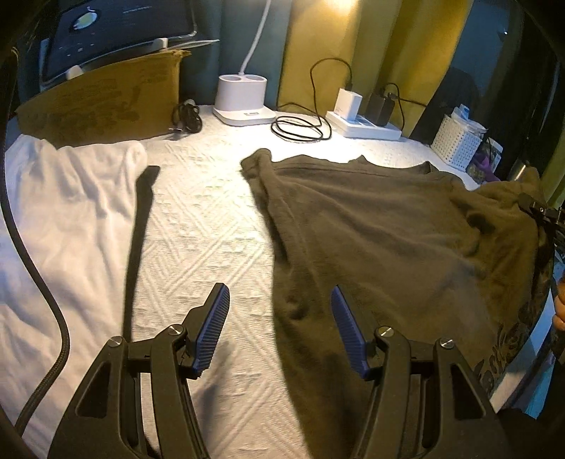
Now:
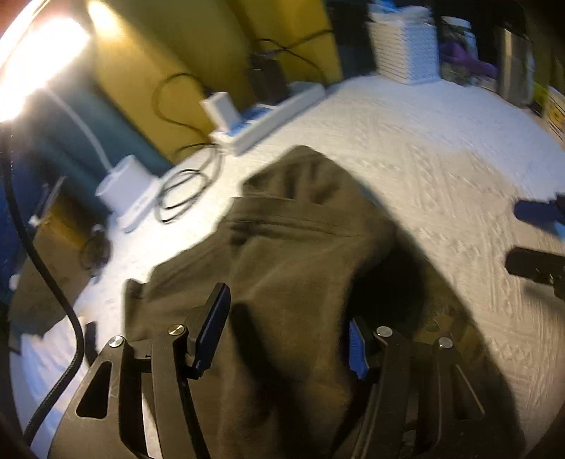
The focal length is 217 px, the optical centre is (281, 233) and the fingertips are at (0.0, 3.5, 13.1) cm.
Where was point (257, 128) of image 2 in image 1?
[362, 129]
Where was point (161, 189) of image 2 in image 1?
[277, 117]
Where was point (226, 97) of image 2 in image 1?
[360, 99]
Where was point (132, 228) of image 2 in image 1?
[236, 124]
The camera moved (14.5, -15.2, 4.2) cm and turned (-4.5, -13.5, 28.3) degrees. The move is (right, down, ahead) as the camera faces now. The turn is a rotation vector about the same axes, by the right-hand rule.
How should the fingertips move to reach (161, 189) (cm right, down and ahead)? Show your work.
Match in image 1: (277, 117)
Lens distortion: too large to triangulate
Estimated depth ≈ 28.9 cm
Right of the camera ≈ -18.2 cm
Down from the camera ≈ -6.8 cm
From the fingertips = (right, down, depth) − fingertips = (-18.2, -6.8, 28.9) − (0.0, 3.5, 13.1) = (-18.2, -10.3, 15.8) cm
Would closing now pinch that exact spot? no
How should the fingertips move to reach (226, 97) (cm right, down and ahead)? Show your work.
Match in image 1: (360, 99)
Lens distortion: too large to triangulate
Estimated depth ≈ 23.6 cm
Right of the camera ≈ -7.2 cm
Down from the camera ≈ -17.7 cm
From the fingertips = (right, down, depth) − fingertips = (-7.2, -17.7, 23.6) − (0.0, 3.5, 13.1) = (-7.2, -21.2, 10.5) cm
Would closing now pinch that exact spot? no
